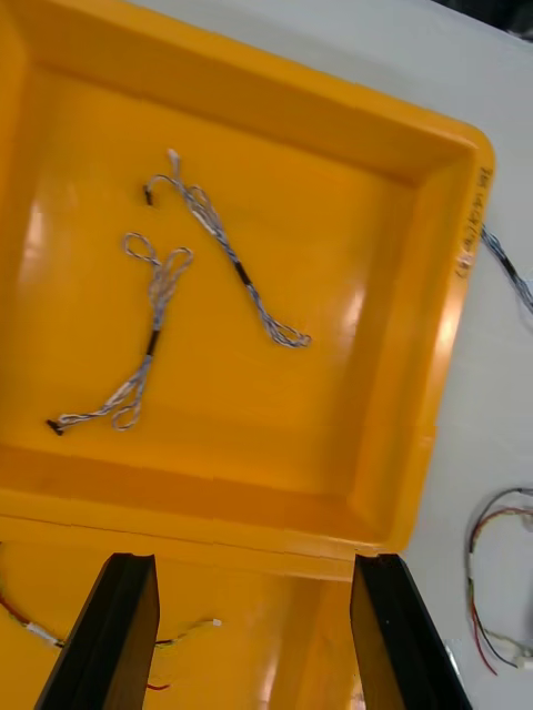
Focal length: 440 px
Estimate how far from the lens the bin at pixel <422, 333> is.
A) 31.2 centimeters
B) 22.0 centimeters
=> A
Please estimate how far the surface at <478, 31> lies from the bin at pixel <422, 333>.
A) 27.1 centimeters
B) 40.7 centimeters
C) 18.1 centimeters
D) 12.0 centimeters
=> A
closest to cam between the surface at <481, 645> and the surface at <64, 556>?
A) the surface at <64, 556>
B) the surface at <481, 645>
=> A
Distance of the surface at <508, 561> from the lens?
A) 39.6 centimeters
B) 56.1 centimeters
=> A
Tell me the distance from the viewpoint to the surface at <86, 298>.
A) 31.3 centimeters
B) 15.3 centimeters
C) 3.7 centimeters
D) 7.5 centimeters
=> A
